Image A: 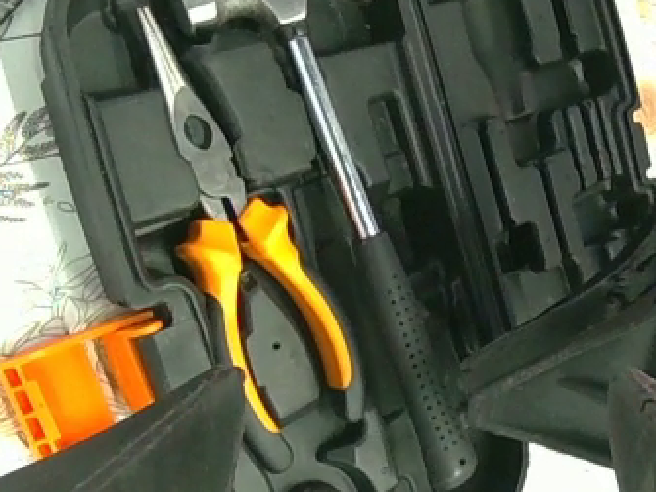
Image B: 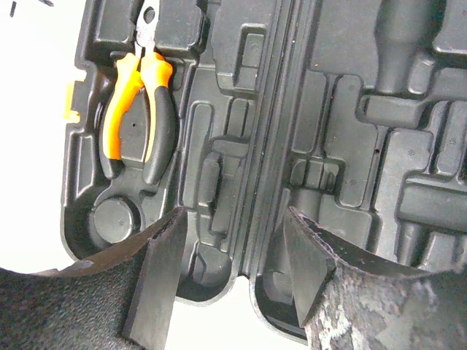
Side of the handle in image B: left.
